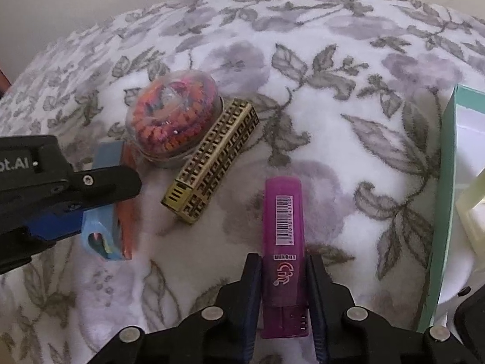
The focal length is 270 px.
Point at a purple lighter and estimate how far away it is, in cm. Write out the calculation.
Pixel: (284, 241)
Opposite edges: (263, 257), (304, 257)
Size in pixels = 304 - 263 = 41 px
Physical size ~ 1.8 cm
Depth = focal length * physical size / size in pixels = 270 * 1.8 / 41 = 11.9 cm
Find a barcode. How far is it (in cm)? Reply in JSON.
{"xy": [284, 202], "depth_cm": 13.6}
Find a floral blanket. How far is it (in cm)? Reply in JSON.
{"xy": [348, 78], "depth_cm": 18.8}
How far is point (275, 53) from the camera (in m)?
0.21
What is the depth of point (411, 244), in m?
0.13
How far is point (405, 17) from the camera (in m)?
0.22
